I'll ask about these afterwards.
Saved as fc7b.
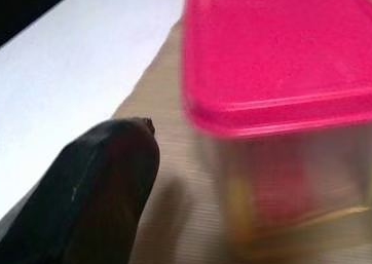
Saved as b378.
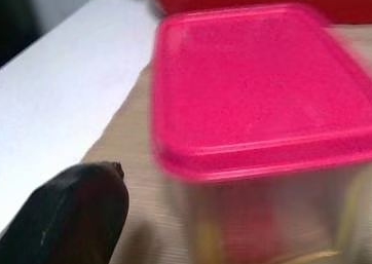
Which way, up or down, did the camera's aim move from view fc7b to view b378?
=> up
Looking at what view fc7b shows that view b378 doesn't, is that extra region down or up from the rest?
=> down
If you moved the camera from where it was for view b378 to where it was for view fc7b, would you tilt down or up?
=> down
